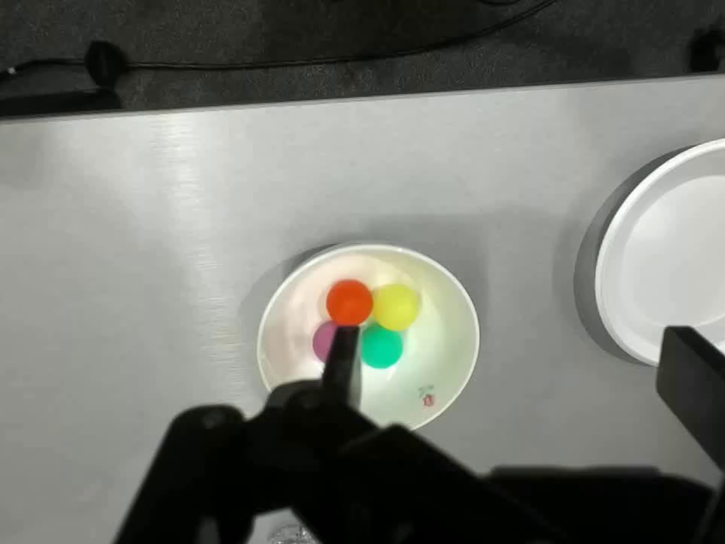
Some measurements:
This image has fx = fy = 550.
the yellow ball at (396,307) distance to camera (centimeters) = 46.2
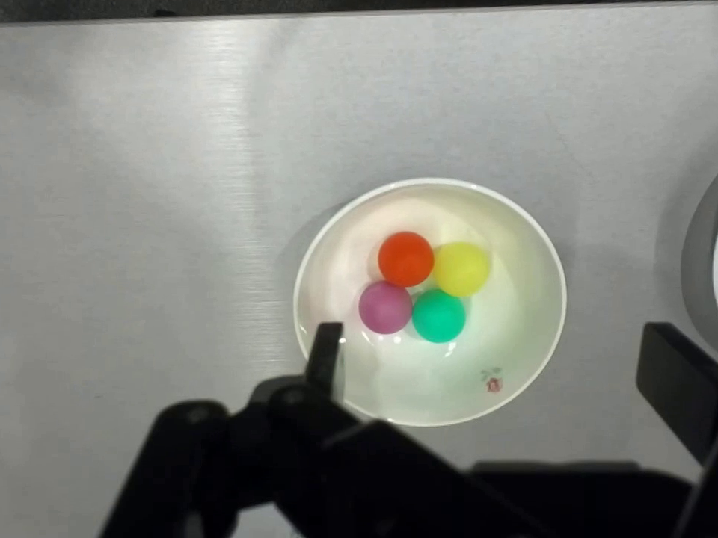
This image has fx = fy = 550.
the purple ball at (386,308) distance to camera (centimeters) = 38.8
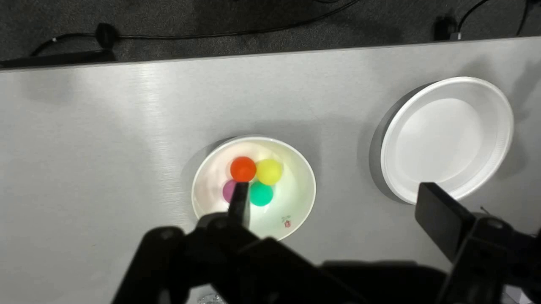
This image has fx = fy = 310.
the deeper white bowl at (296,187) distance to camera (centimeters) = 48.7
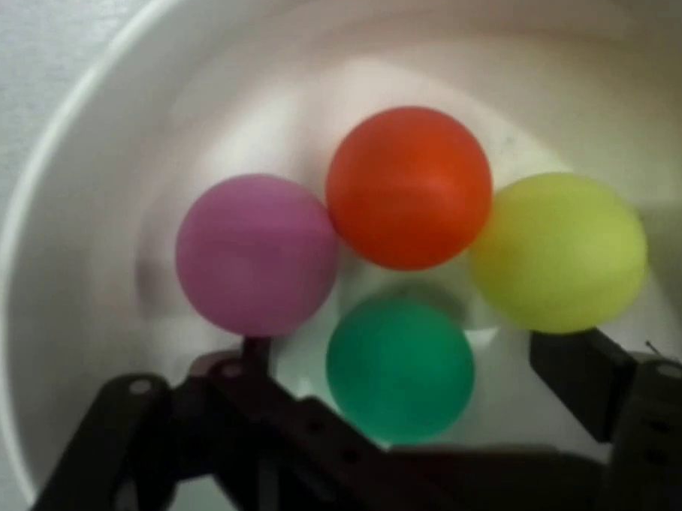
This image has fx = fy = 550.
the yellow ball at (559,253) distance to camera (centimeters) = 12.9
